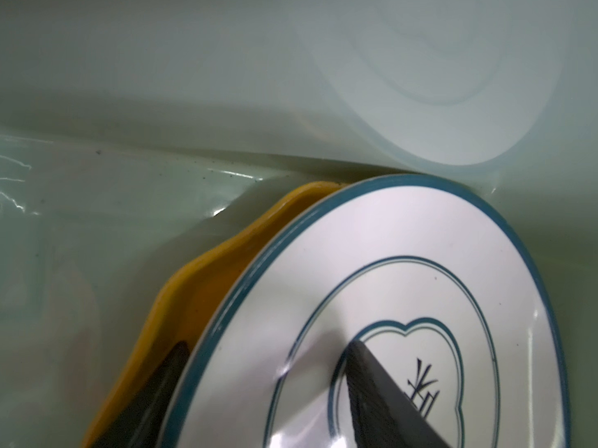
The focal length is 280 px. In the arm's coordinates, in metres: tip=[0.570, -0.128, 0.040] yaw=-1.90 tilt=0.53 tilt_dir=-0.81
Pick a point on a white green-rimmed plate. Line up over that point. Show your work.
White green-rimmed plate: at (400, 267)
Going straight down, the gripper lands at: (267, 355)
Error right in the image ≈ 0.049 m
Error up in the image ≈ 0.027 m
Image right, in the arm's axes = (cos(yaw), sin(yaw)) = (cos(-1.90), sin(-1.90)) = (-0.323, -0.946)
Image up, in the arm's axes = (-sin(yaw), cos(yaw)) = (0.946, -0.323)
Move = error right * image right + error up * image up = 0.049 * (-0.323, -0.946) + 0.027 * (0.946, -0.323) = (0.010, -0.055) m
Target = tip + move = (0.570, -0.128) + (0.010, -0.055) = (0.580, -0.183) m
Length of the move = sqrt(0.010^2 + (-0.055)^2) = 0.056 m
Lined up already (within 0.02 m)? 0.056 >= 0.02, so no
